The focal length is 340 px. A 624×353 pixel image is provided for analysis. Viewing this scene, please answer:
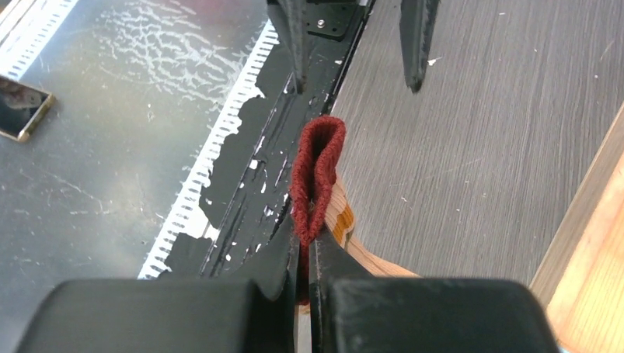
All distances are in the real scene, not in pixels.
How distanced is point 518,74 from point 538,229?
0.193 metres

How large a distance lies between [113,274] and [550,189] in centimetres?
49.4

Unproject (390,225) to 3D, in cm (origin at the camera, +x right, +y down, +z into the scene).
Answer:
(8.5, 5.3, 36.5)

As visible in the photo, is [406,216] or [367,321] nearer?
[367,321]

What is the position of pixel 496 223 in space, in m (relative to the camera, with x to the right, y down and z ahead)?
(0.194, 0.050, 0.352)

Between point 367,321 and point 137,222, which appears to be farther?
point 137,222

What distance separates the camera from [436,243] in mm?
352

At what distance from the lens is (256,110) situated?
0.435 metres

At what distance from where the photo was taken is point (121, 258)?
384 mm

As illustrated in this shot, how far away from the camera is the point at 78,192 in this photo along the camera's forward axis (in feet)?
1.386

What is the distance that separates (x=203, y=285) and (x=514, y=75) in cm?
47.9

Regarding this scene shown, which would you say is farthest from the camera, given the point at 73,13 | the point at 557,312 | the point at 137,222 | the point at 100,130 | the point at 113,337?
the point at 73,13

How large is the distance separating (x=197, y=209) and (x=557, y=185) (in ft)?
1.315

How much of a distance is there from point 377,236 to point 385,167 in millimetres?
80

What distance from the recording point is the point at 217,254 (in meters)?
0.374

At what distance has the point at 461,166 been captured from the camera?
1.244 feet

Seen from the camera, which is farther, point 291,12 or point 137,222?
point 137,222

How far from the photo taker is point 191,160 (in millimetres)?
420

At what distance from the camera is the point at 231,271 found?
36.5cm

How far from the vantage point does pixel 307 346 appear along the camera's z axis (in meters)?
0.116

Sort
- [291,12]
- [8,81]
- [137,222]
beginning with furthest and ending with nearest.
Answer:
[8,81] > [137,222] > [291,12]

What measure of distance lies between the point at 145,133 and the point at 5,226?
0.683 ft

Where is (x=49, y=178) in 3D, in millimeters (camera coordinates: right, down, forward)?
(-346, 2, 436)
